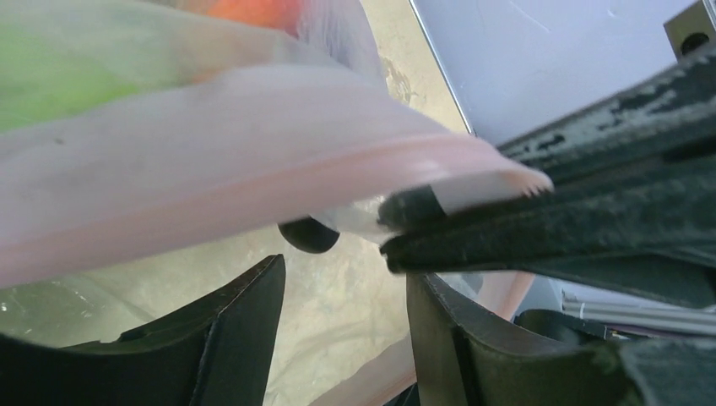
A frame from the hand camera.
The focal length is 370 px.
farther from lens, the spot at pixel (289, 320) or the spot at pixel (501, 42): the spot at pixel (501, 42)
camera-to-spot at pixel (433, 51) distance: 17.9 inches
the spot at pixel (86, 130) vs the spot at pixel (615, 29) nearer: the spot at pixel (86, 130)
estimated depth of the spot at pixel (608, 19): 15.3 inches
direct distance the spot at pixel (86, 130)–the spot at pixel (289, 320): 7.0 inches
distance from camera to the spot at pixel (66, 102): 7.4 inches
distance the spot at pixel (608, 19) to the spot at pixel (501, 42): 4.5 inches
